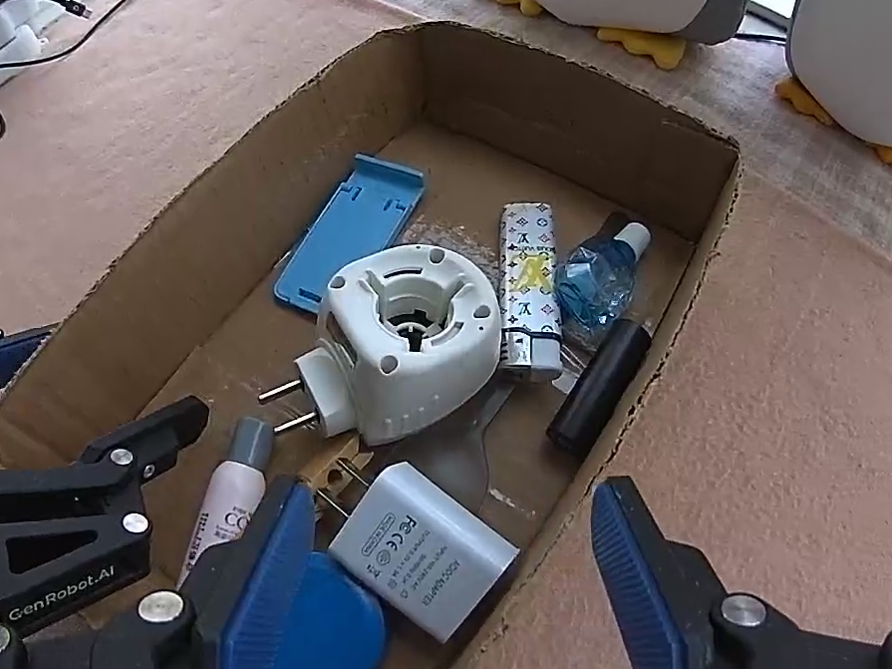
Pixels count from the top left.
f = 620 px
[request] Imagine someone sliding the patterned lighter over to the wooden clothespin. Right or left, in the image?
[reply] Left.
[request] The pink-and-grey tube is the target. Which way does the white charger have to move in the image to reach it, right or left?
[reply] Left.
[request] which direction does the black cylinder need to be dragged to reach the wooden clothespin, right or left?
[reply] Left.
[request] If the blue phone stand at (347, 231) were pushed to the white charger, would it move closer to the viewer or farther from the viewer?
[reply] Closer.
